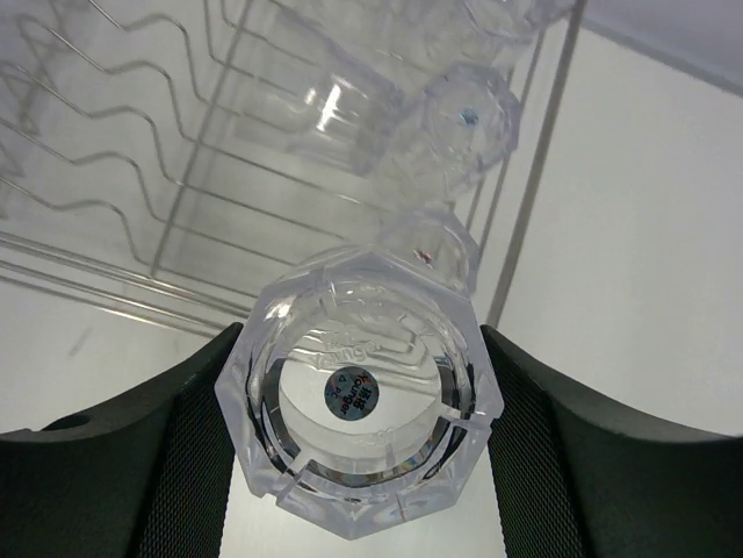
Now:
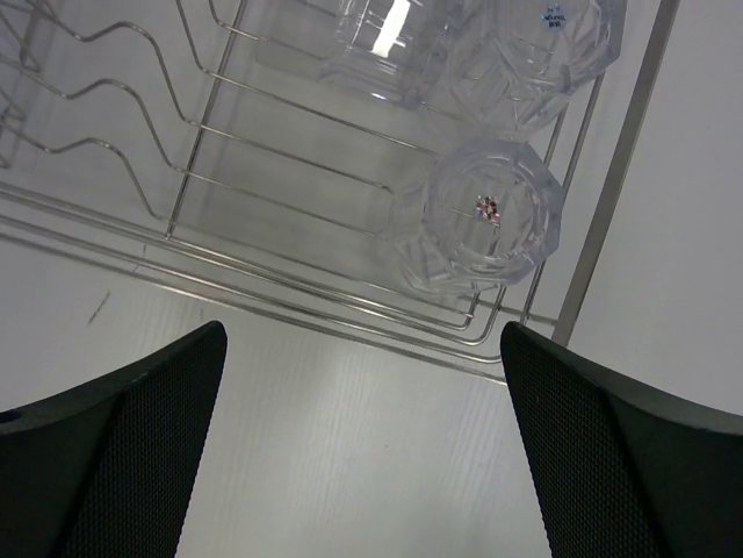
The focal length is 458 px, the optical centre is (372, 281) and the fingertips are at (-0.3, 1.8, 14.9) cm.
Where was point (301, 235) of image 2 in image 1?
[265, 277]
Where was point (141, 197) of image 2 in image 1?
[130, 245]
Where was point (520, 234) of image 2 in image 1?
[448, 279]
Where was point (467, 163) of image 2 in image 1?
[407, 225]
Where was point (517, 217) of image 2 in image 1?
[446, 264]
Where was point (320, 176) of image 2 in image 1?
[283, 226]
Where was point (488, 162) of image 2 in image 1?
[423, 223]
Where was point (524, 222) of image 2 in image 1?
[451, 270]
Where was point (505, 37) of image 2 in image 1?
[434, 130]
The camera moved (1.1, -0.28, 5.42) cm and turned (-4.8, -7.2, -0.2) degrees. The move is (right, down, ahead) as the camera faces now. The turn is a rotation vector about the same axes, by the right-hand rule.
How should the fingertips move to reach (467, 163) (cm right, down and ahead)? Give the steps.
Match in image 1: (407, 225)
Lens distortion: small, but there's too little parallax to triangulate reliably
Estimated depth ≈ 19.9 cm
Right of the camera = (x - centre x) · depth / focal length = (467 - 372) · 19.9 / 458 = 4.1 cm
Down from the camera = (y - centre y) · depth / focal length = (163 - 281) · 19.9 / 458 = -5.1 cm
Offset = (right, down, depth) - fingertips = (4.1, -5.1, 19.9) - (-0.3, 1.8, 14.9) = (4.4, -6.9, 5.0) cm
Between the fingers? no
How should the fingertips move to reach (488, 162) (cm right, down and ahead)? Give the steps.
Match in image 1: (423, 223)
Lens distortion: small
With the camera's turn undone = (423, 223) rotated by (4.8, 7.2, 0.2) degrees = (484, 182)
Shift in y = 182 - 162 = 20 px
Pixels from centre = 182 - 281 = -99 px
Depth = (focal length · move down - pixels from centre · move ahead) / shift = (458 · (-0.28) - (-99) · 5.42) / 20 = (-128.24 - (-536.58)) / 20 = 408.34 / 20 = 20.4 cm
Right of the camera = (x - centre x) · depth / focal length = (488 - 372) · 20.4 / 458 = 5.2 cm
Down from the camera = (y - centre y) · depth / focal length = (162 - 281) · 20.4 / 458 = -5.3 cm
Offset = (right, down, depth) - fingertips = (5.2, -5.3, 20.4) - (-0.3, 1.8, 14.9) = (5.5, -7.1, 5.5) cm
Between the fingers? no
